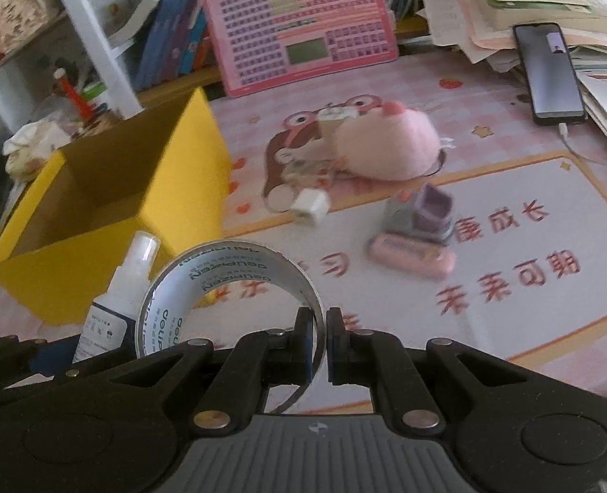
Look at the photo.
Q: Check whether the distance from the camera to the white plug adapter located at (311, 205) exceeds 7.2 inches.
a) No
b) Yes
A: b
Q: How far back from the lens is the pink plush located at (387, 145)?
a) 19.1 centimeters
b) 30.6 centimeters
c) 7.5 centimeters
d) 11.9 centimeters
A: b
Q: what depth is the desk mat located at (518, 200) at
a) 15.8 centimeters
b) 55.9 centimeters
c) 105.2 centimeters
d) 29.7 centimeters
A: d
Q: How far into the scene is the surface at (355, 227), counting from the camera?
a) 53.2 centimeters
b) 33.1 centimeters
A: b
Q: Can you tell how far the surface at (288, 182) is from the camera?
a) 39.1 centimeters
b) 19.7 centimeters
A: a
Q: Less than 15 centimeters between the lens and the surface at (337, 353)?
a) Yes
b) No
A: a
